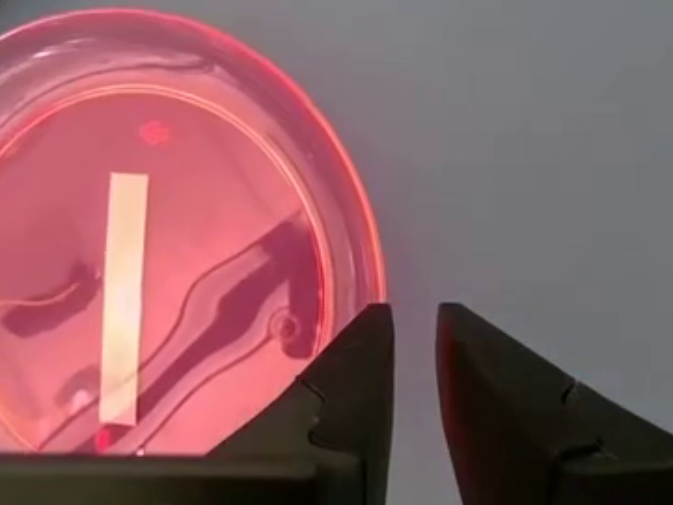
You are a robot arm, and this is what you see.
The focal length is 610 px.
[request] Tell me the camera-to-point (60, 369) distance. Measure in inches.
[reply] about 7.2 inches
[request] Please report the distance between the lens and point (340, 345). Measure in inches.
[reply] about 3.4 inches
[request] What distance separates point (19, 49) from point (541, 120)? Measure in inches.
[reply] about 5.8 inches
